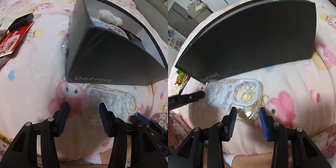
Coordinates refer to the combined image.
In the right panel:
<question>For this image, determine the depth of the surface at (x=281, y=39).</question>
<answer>10.3 cm</answer>
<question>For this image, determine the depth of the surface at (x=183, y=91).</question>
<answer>23.9 cm</answer>
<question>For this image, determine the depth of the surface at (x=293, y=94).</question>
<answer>11.1 cm</answer>
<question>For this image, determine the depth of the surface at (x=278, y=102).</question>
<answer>11.7 cm</answer>
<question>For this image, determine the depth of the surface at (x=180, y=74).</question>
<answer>32.1 cm</answer>
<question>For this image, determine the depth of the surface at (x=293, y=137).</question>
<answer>6.0 cm</answer>
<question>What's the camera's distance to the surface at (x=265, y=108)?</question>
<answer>12.0 cm</answer>
